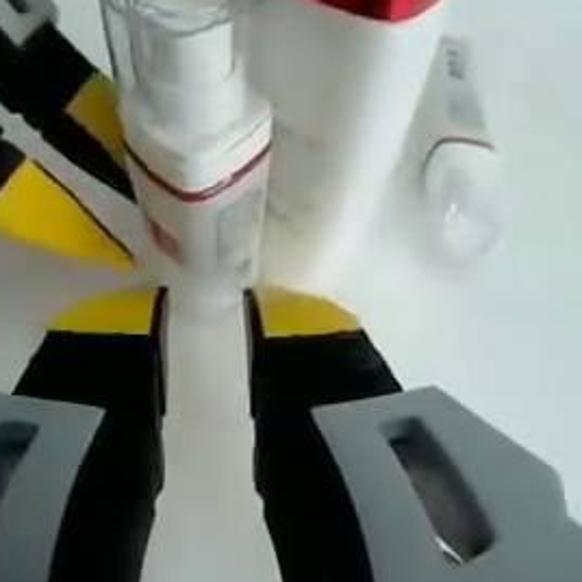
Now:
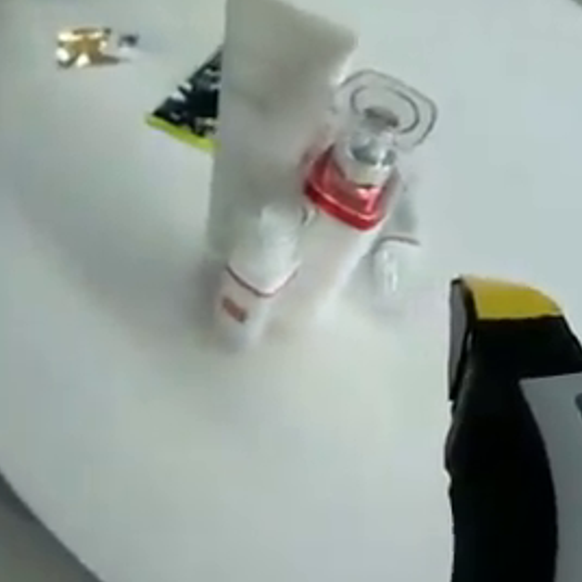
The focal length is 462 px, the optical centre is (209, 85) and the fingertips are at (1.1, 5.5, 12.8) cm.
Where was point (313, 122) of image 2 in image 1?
out of view
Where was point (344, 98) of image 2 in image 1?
out of view
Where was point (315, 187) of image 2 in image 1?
out of view
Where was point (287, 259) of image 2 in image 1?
[229, 112]
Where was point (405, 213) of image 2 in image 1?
[470, 105]
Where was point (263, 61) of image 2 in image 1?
out of view
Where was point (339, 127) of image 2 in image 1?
out of view
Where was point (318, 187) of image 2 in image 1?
out of view
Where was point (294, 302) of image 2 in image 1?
[277, 231]
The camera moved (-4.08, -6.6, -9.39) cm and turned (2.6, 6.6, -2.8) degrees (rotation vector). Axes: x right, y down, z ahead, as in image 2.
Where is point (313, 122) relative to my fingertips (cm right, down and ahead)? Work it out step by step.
Same point in image 1: out of view, so can't triangulate
Depth: about 18.2 cm
Right of the camera = (x - centre x) * depth / focal length = (313 - 209) * 18.2 / 462 = 4.1 cm
Down from the camera = (y - centre y) * depth / focal length = (122 - 85) * 18.2 / 462 = 1.5 cm
Offset = (right, down, depth) - fingertips = (4.1, 1.5, 18.2) - (1.1, 5.5, 12.8) = (3.0, -4.0, 5.4) cm
Between the fingers? no
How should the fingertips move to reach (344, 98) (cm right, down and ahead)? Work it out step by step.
Same point in image 1: out of view, so can't triangulate
Depth: about 16.9 cm
Right of the camera: about 5.1 cm
Down from the camera: about 0.5 cm
Offset = (right, down, depth) - fingertips = (5.1, 0.5, 16.9) - (1.1, 5.5, 12.8) = (4.0, -5.0, 4.1) cm
Between the fingers? no
